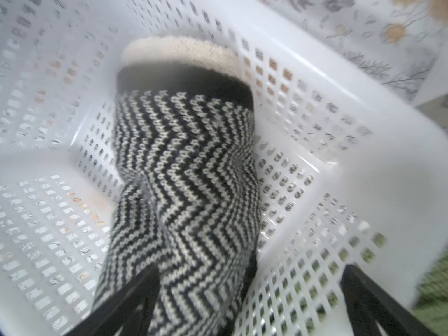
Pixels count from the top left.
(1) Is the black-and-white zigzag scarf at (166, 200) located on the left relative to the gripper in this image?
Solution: Yes
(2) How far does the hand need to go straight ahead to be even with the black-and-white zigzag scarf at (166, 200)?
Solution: About 0.04 metres
